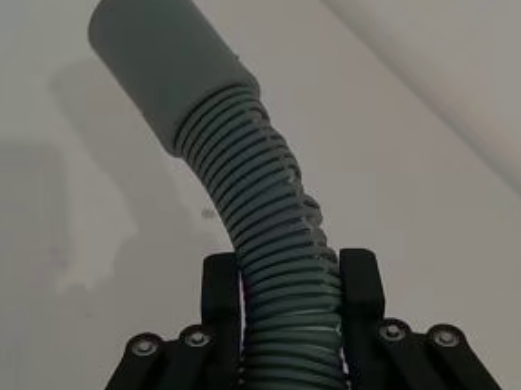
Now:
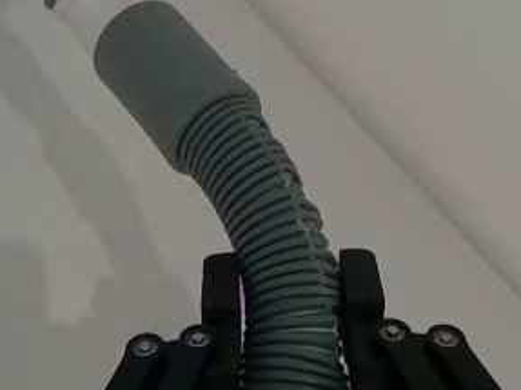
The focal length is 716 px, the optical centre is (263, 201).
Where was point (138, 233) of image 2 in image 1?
[19, 127]
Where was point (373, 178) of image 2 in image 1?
[313, 36]
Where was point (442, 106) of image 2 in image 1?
out of view
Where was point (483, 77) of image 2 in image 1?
out of view
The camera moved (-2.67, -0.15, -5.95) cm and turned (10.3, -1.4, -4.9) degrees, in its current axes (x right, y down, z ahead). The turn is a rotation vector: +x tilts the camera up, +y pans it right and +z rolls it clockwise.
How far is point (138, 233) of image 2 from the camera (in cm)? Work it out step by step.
Same point in image 1: (19, 127)
Lens distortion: small
Without the rotation = (19, 127) rotated by (-10.3, 1.4, 4.9) degrees = (41, 236)
Disparity in x = 41 - 138 = -97 px
Pixels from centre = 41 - 263 = -222 px
Depth = (focal length * move right - pixels from centre * move ahead) / disparity = (716 * (-2.67) - (-222) * (-5.95)) / (-97) = (-1911.72 - 1320.9) / (-97) = -3232.62 / (-97) = 33.3 cm
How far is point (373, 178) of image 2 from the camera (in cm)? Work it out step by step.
Same point in image 1: (313, 36)
Lens distortion: small
Without the rotation = (313, 36) rotated by (-10.3, 1.4, 4.9) degrees = (337, 173)
Disparity in x = 337 - 373 = -36 px
Pixels from centre = 337 - 263 = 74 px
Depth = (focal length * move right - pixels from centre * move ahead) / disparity = (716 * (-2.67) - 74 * (-5.95)) / (-36) = (-1911.72 - (-440.3)) / (-36) = -1471.42 / (-36) = 40.9 cm
